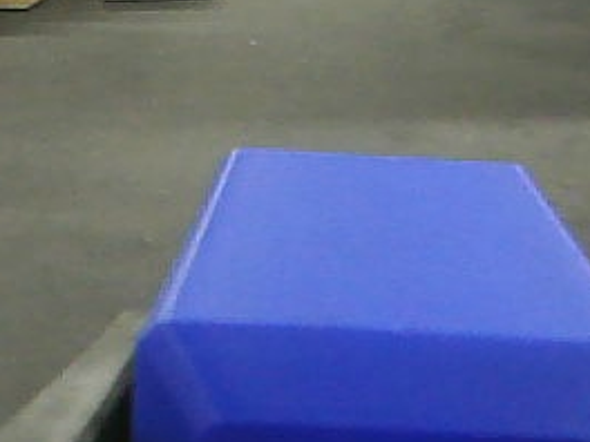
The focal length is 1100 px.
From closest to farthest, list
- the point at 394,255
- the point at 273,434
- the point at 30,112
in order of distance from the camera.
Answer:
the point at 273,434
the point at 394,255
the point at 30,112

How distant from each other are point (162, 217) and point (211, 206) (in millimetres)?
691

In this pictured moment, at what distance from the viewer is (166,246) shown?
0.770 metres

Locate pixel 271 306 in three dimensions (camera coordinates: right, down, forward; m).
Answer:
(-0.002, 0.008, 0.100)

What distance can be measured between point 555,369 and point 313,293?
0.023 m

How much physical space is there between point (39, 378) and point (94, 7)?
83.7 centimetres

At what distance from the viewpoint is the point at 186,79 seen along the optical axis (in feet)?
3.643

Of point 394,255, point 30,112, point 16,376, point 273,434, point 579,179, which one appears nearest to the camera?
point 273,434

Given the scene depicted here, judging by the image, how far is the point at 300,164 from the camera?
14.3 cm

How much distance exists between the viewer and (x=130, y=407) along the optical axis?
10.3 cm

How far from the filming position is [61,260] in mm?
758

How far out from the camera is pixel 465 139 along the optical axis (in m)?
0.931

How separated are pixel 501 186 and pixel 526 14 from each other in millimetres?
1201

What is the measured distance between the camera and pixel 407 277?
0.349 feet

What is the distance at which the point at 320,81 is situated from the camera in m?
1.089

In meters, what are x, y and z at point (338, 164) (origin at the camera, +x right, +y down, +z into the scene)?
(0.006, -0.007, 0.144)

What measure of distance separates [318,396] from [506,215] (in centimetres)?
4.5

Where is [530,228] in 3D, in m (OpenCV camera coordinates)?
(0.027, 0.001, 0.124)

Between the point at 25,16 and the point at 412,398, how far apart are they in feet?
4.344

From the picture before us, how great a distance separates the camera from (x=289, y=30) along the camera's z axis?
1263 mm

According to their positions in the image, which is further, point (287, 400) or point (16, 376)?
point (16, 376)

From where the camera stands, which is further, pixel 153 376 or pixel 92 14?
pixel 92 14
